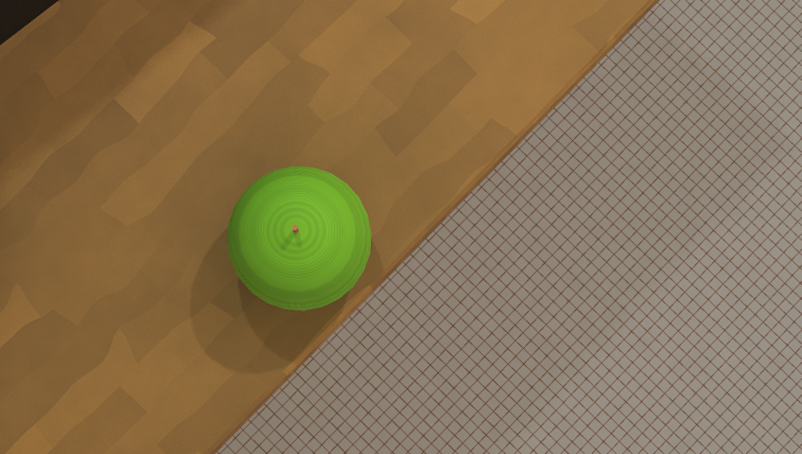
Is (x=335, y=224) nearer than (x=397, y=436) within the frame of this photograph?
Yes

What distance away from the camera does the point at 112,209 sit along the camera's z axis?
80.6cm

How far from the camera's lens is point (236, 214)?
0.761 m

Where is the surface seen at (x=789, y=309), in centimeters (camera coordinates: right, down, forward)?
(39.0, 8.3, 171.5)

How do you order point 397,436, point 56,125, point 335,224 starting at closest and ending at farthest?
point 335,224 → point 56,125 → point 397,436

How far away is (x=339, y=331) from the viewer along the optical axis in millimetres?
1709

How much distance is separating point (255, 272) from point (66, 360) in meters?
0.111

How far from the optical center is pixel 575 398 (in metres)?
1.703

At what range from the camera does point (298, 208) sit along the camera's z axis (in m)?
0.747

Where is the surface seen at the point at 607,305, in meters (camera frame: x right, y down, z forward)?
(0.208, 0.078, 1.715)

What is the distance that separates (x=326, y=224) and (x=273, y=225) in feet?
0.076

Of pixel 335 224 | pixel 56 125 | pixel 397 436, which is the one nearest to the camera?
pixel 335 224

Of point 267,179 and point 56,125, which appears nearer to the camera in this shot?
point 267,179

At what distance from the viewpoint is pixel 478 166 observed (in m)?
0.810

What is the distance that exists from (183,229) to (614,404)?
0.967 m

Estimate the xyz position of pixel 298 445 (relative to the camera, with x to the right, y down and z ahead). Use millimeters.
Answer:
(-102, 218, 1695)

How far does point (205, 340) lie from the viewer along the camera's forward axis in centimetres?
79.9

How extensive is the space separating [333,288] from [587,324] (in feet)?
3.221

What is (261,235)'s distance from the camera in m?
0.747

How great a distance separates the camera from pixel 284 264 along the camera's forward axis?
74.6cm

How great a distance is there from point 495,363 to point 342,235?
97.3 centimetres

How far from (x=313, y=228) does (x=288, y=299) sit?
3.5 cm

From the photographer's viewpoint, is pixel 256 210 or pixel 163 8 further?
pixel 163 8
